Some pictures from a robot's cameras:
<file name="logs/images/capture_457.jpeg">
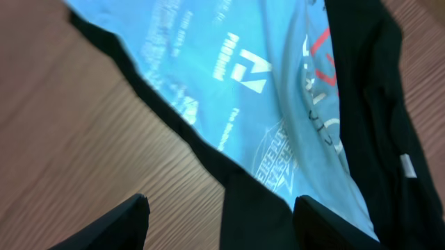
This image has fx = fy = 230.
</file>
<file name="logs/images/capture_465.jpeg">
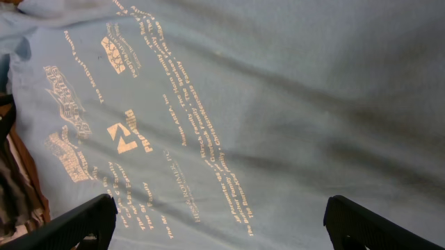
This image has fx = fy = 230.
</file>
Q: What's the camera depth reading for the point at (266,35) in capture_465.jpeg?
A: around 16.3 cm
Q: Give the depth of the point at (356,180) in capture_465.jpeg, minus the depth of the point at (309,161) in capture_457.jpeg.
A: -8.4 cm
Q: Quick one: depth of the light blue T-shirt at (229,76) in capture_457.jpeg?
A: around 27.4 cm
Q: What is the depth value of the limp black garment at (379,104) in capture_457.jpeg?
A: around 25.6 cm
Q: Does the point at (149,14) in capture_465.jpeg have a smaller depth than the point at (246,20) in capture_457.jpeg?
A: yep
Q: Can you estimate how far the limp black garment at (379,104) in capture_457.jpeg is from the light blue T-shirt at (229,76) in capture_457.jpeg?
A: around 17.5 cm
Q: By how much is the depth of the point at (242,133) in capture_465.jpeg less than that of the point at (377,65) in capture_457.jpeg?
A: 5.8 cm
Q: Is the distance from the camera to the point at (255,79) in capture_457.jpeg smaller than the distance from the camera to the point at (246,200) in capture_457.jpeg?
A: yep
